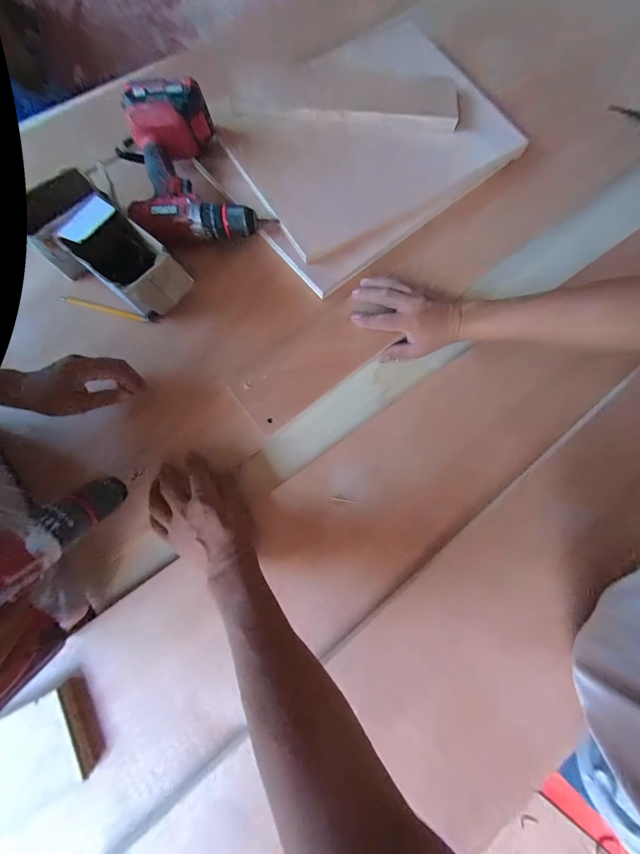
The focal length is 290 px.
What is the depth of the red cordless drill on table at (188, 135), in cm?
45.0
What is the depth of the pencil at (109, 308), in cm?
45.6
